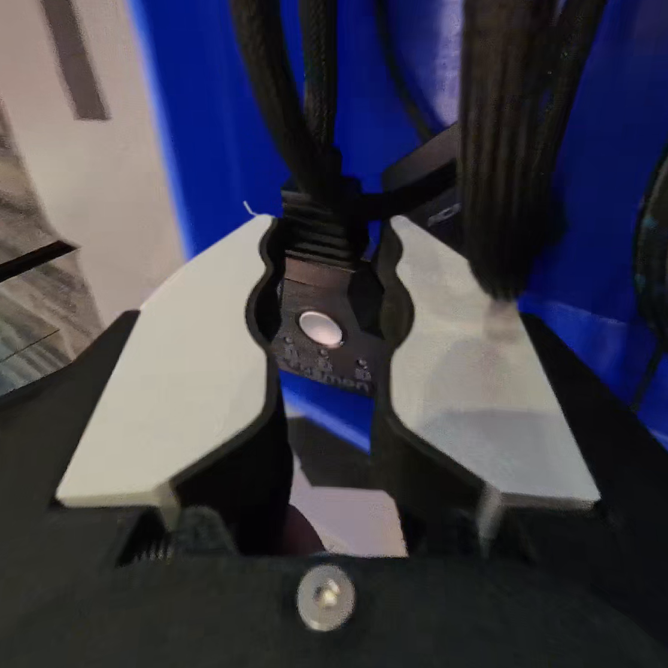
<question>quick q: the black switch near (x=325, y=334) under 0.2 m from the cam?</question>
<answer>yes</answer>
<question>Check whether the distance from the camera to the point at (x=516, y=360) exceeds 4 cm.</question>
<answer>yes</answer>
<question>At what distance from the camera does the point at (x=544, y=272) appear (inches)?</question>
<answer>It's 7.9 in away.</answer>
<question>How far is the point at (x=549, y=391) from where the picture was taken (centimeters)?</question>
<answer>Close to 7.9 cm.</answer>
